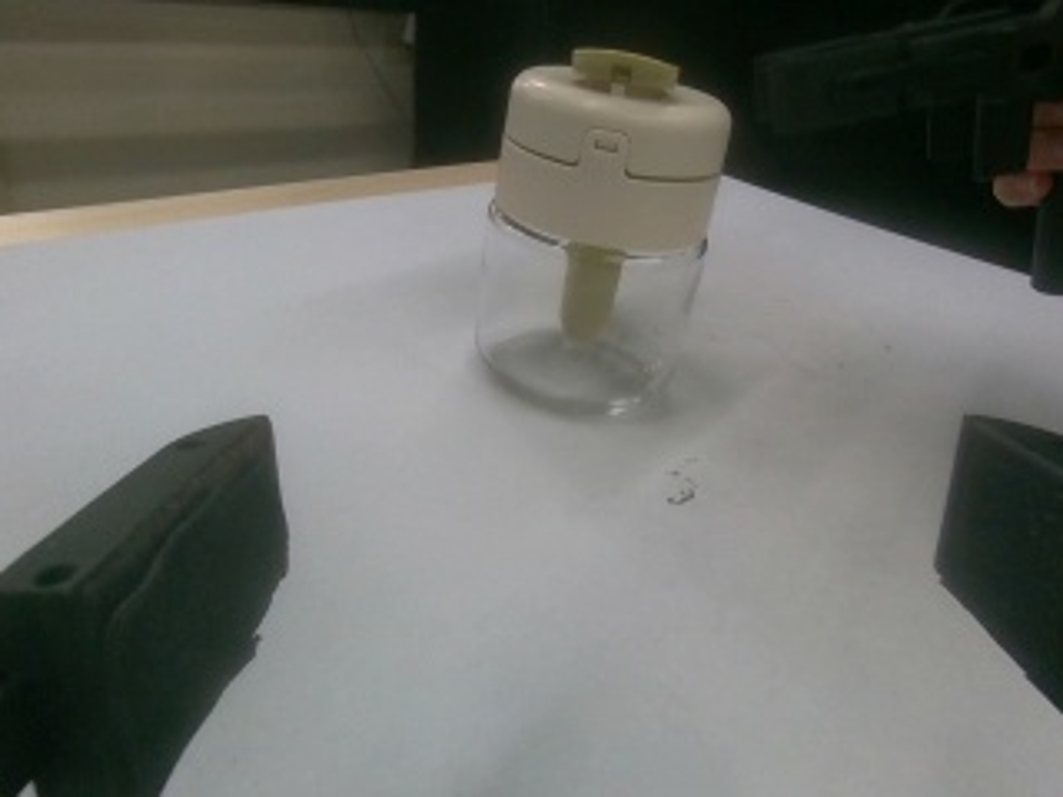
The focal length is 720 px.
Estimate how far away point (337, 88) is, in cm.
167.3
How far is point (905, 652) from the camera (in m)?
0.202
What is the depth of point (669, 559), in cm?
22.1
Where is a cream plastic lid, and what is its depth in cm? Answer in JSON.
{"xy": [612, 134], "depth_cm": 22.4}
